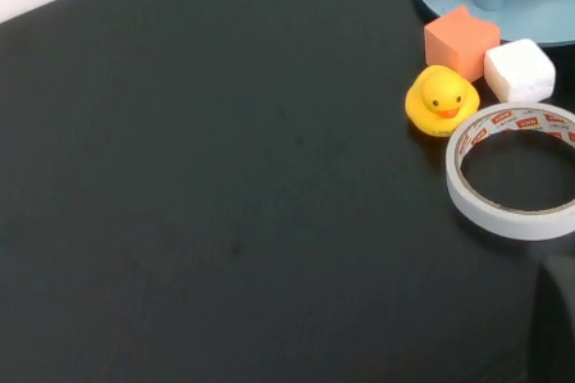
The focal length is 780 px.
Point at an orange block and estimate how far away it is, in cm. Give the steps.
Position in the image: (457, 39)
Edges: (427, 25), (483, 56)
Apparent span = sqrt((483 - 427)^2 + (56 - 25)^2) = 64 px
Physical span ≈ 4.3 cm
Distance from the camera = focal length * physical span / apparent span = 780 * 4.3 / 64 = 52.4 cm
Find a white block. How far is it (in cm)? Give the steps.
Position in the image: (520, 73)
Edges: (484, 72), (554, 68)
Apparent span = sqrt((554 - 484)^2 + (72 - 68)^2) = 70 px
Physical span ≈ 4.4 cm
Distance from the camera = focal length * physical span / apparent span = 780 * 4.4 / 70 = 49.0 cm
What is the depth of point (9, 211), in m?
0.513
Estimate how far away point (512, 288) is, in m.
0.426
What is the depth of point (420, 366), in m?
0.404
